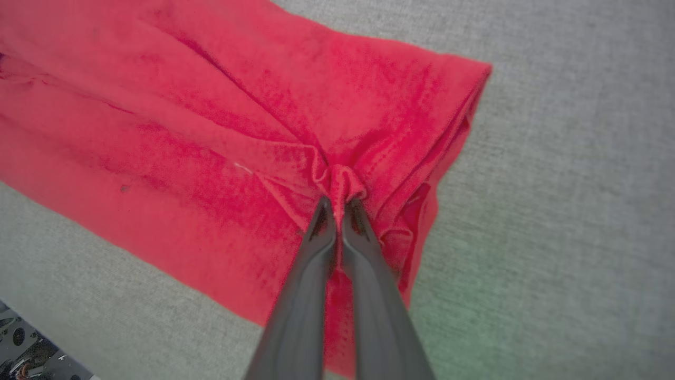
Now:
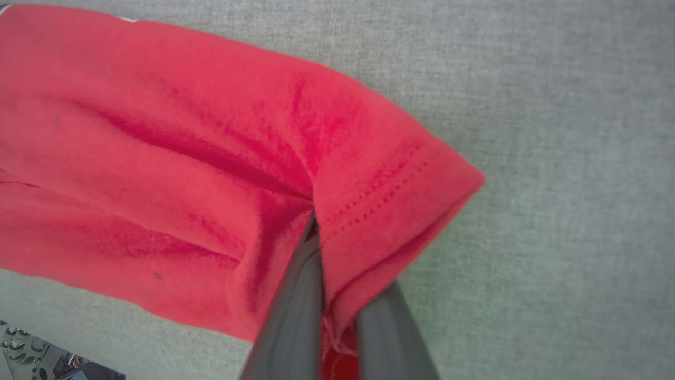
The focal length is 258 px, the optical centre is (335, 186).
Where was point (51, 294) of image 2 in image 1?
[111, 278]
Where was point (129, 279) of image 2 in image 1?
[254, 279]
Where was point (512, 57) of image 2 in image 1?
out of view
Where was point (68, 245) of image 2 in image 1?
[175, 220]
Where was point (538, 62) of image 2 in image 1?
out of view
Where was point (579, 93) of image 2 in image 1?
out of view
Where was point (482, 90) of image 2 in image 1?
out of view
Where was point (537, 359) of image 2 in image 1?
out of view
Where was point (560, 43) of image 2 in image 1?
out of view
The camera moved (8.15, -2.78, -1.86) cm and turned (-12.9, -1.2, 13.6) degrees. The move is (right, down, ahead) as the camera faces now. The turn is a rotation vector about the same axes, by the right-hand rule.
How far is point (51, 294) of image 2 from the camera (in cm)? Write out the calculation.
Match in image 1: (111, 278)
Lens distortion: too large to triangulate
Depth ≈ 15.0 cm
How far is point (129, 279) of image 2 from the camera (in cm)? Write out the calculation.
Match in image 1: (254, 279)
Lens distortion: small
Without the rotation = (254, 279) rotated by (12.9, 1.2, -13.6) degrees = (280, 232)
Shift in x = 280 - 129 = 151 px
Pixels from centre = 280 - 335 = -55 px
Depth = (focal length × move right - pixels from centre × move ahead) / shift = (258 × 8.15 - (-55) × (-1.86)) / 151 = (2102.7 - 102.3) / 151 = 2000.4 / 151 = 13.2 cm
